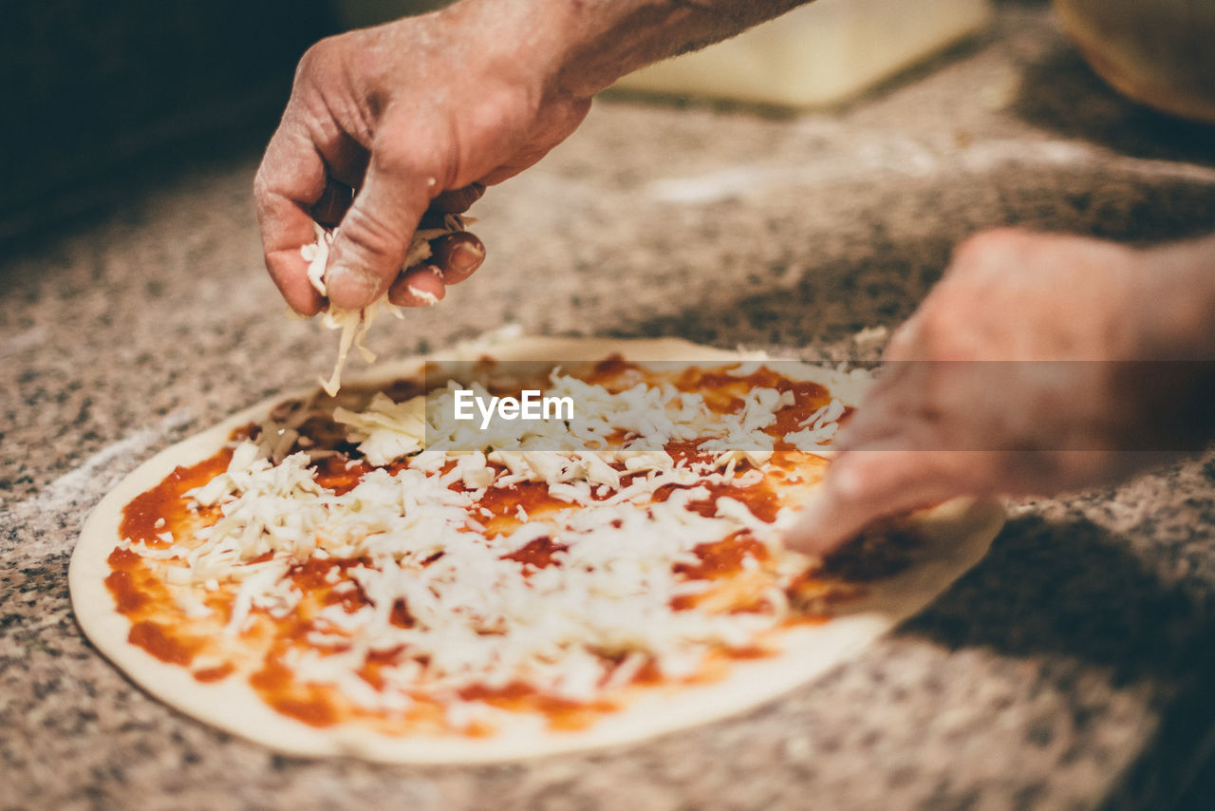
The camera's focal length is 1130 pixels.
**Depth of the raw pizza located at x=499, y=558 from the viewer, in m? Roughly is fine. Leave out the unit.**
0.41

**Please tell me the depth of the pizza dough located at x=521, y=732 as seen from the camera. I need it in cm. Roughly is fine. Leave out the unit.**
34

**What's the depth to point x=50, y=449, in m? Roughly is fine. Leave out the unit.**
0.52

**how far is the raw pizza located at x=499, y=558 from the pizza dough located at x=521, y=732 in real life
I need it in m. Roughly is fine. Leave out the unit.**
0.08

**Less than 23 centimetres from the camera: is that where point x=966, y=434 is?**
No.

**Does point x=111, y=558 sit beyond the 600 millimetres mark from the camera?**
No.

